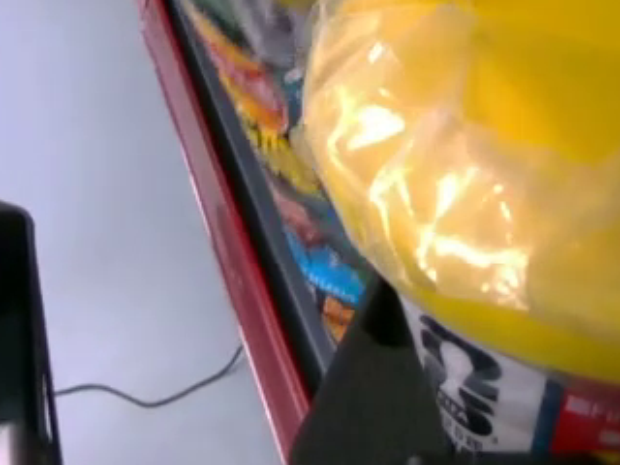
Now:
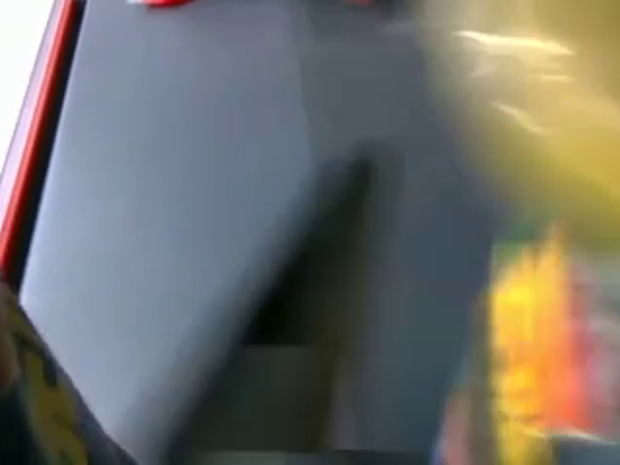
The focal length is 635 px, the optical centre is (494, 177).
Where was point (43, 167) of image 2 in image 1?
[208, 100]
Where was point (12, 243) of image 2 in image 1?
[217, 147]
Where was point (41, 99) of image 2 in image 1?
[179, 59]
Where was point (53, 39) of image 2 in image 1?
[163, 18]
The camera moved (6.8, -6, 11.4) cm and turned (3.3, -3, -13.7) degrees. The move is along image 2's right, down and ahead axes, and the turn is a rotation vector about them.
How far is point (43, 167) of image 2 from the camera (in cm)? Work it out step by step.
Match in image 1: (208, 100)
Lens distortion: small
Without the rotation = (208, 100) rotated by (-3.3, 3, 13.7) degrees = (270, 78)
Disparity in x = 270 − 43 = 227 px
Pixels from centre = 270 − 494 = -224 px
Depth = (focal length × move right − pixels from centre × move ahead) / disparity = (635 × 6.8 − (-224) × 11.4) / 227 = (4318 − (-2553.6)) / 227 = 6871.6 / 227 = 30.3 cm
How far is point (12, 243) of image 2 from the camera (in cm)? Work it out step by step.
Match in image 1: (217, 147)
Lens distortion: small
Without the rotation = (217, 147) rotated by (-3.3, 3, 13.7) degrees = (267, 124)
Disparity in x = 267 − 12 = 255 px
Pixels from centre = 267 − 494 = -227 px
Depth = (focal length × move right − pixels from centre × move ahead) / disparity = (635 × 6.8 − (-227) × 11.4) / 255 = (4318 − (-2587.8)) / 255 = 6905.8 / 255 = 27.1 cm
